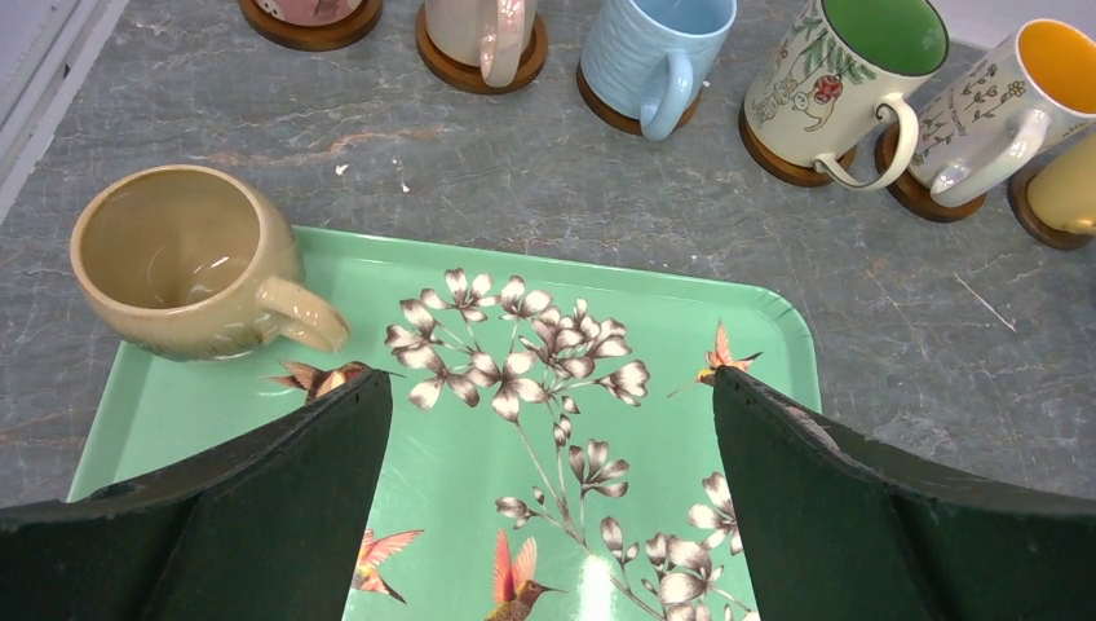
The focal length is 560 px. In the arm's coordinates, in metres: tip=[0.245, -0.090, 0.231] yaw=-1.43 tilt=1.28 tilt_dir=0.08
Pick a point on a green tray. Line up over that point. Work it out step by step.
Green tray: pixel (465, 485)
Going straight down, the gripper lands at: (483, 472)
Gap right in the picture ≈ -0.010 m
Gap up in the picture ≈ -0.008 m
Picture right, in the arm's axes = (cos(yaw), sin(yaw)) = (cos(-1.43), sin(-1.43)) = (0.140, -0.990)
Picture up, in the arm's axes = (-sin(yaw), cos(yaw)) = (0.990, 0.140)
Move = gap right · picture right + gap up · picture up = -0.010 · (0.140, -0.990) + (-0.008) · (0.990, 0.140) = (-0.009, 0.009) m
Goal = tip + move = (0.245, -0.090) + (-0.009, 0.009) = (0.236, -0.081) m
Distance to move = √((-0.009)² + 0.009²) = 0.013 m
Lined up before the move (within 0.02 m)? 0.013 < 0.02, so yes
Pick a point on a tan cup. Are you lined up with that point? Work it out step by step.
Tan cup: pixel (184, 255)
Going straight down, the gripper lands at: (483, 472)
Gap right in the picture ≈ -0.186 m
Gap up in the picture ≈ 0.118 m
Picture right, in the arm's axes = (cos(yaw), sin(yaw)) = (cos(-1.43), sin(-1.43)) = (0.140, -0.990)
Picture up, in the arm's axes = (-sin(yaw), cos(yaw)) = (0.990, 0.140)
Move = gap right · picture right + gap up · picture up = -0.186 · (0.140, -0.990) + 0.118 · (0.990, 0.140) = (0.091, 0.201) m
Goal = tip + move = (0.245, -0.090) + (0.091, 0.201) = (0.336, 0.111) m
Distance to move = √(0.091² + 0.201²) = 0.221 m
Lined up (within 0.02 m)? 0.221 ≥ 0.02, so no
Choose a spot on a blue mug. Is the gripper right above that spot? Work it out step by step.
Blue mug: pixel (655, 39)
Going straight down, the gripper lands at: (483, 472)
Gap right in the picture ≈ 0.098 m
Gap up in the picture ≈ 0.280 m
Picture right, in the arm's axes = (cos(yaw), sin(yaw)) = (cos(-1.43), sin(-1.43)) = (0.140, -0.990)
Picture up, in the arm's axes = (-sin(yaw), cos(yaw)) = (0.990, 0.140)
Move = gap right · picture right + gap up · picture up = 0.098 · (0.140, -0.990) + 0.280 · (0.990, 0.140) = (0.291, -0.058) m
Goal = tip + move = (0.245, -0.090) + (0.291, -0.058) = (0.536, -0.148) m
Distance to move = √(0.291² + (-0.058)²) = 0.297 m
Lined up (within 0.02 m)? 0.297 ≥ 0.02, so no
